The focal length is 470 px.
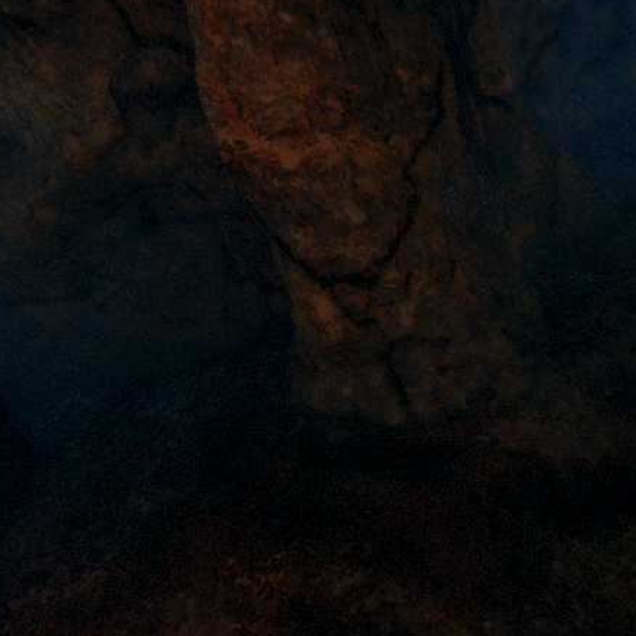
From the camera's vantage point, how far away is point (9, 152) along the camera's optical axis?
559 centimetres

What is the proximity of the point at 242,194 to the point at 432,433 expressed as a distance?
2516 millimetres

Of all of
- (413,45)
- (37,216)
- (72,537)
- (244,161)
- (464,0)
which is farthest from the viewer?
(37,216)

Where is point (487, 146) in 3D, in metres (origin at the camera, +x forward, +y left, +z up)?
(5.15, -1.91, 1.92)

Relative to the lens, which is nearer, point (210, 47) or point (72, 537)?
point (210, 47)

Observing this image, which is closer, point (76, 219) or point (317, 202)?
point (317, 202)

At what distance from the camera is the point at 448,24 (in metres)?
4.67

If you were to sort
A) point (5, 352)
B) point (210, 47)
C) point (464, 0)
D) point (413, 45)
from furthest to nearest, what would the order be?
point (5, 352) > point (464, 0) > point (413, 45) > point (210, 47)

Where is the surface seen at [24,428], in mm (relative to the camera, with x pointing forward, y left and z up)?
(5107, 3114, -1172)

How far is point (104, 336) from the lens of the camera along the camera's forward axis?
6.54m

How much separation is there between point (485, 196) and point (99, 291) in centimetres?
503

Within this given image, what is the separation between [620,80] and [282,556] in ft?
35.2

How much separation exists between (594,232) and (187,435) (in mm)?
5054

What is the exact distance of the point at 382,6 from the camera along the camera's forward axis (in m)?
3.35

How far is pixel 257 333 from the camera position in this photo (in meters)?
5.92

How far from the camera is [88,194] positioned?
5.53 metres

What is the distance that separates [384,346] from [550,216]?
3156 mm

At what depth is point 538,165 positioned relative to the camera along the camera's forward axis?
5.39 meters

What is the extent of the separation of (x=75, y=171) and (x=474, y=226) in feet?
14.2

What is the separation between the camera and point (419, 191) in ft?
11.8

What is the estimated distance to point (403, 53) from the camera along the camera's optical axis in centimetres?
355

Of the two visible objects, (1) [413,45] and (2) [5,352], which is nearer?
(1) [413,45]

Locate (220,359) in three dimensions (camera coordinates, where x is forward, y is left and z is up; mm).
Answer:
(5940, 1207, -524)
